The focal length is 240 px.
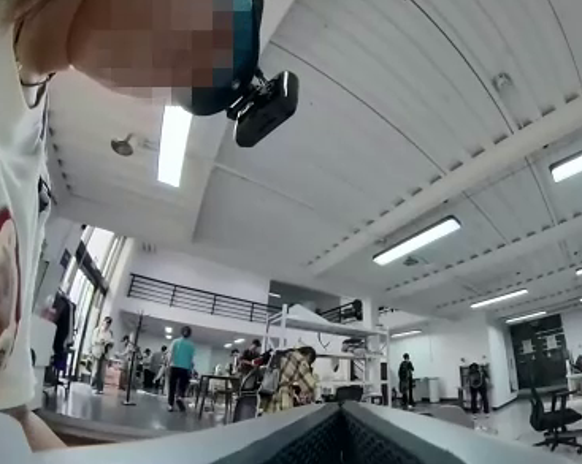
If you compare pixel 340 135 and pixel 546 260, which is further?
pixel 546 260

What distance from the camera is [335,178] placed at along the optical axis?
2479 mm

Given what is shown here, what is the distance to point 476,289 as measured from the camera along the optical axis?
4103mm

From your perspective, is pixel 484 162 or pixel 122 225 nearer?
pixel 484 162

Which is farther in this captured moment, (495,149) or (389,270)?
(389,270)

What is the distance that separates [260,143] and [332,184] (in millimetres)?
839

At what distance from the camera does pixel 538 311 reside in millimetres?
3271

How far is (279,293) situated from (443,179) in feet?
13.839

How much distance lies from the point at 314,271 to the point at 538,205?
11.440 feet

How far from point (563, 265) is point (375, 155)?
4.726m

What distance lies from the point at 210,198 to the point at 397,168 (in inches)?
84.46

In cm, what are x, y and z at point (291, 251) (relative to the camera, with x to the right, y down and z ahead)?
(-0.5, 29.8, 385.0)

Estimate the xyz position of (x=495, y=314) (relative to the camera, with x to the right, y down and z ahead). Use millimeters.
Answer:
(4447, 1638, 3810)

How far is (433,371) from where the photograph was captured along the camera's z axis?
3.806 metres

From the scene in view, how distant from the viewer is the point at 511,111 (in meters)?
1.427

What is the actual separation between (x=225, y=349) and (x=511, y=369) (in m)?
6.795

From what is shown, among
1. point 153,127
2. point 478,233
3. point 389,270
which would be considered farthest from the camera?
point 389,270

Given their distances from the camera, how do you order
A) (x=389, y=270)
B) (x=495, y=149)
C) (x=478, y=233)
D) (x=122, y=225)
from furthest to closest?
(x=389, y=270) > (x=122, y=225) > (x=478, y=233) > (x=495, y=149)

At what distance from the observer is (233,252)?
4.043 m

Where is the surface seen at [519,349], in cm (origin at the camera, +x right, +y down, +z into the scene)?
(499.5, 239.2, 333.0)

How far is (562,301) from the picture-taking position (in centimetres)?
296.6

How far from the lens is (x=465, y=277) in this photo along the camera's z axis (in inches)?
151.17

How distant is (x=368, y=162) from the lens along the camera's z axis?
2.247 meters
